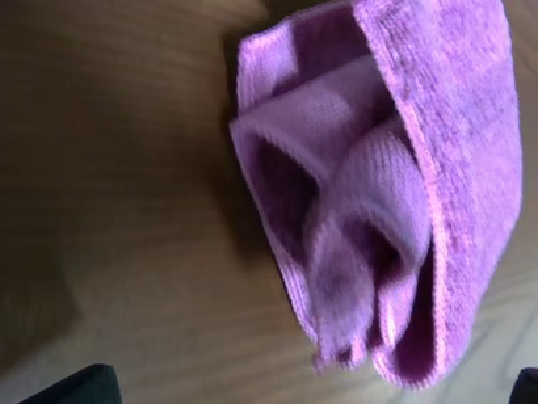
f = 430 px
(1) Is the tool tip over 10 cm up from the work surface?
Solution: Nope.
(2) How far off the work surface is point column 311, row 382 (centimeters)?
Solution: 0.0
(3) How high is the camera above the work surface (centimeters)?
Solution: 12.2
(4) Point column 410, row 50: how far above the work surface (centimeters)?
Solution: 6.0
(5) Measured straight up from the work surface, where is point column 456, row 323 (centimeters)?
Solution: 5.4
